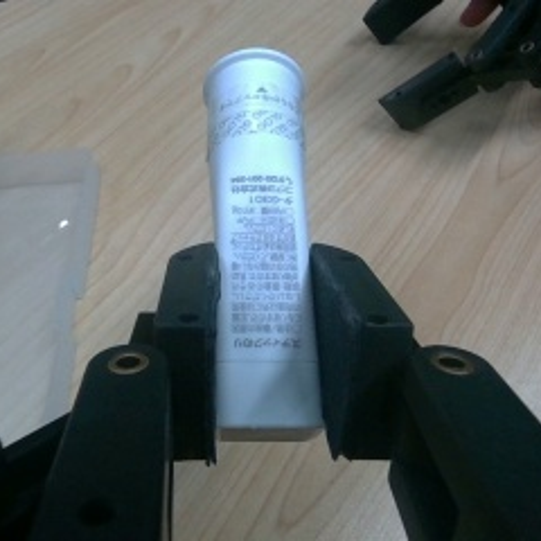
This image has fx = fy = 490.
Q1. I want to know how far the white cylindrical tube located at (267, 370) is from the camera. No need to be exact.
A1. 4 inches

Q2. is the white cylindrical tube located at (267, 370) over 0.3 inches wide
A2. yes

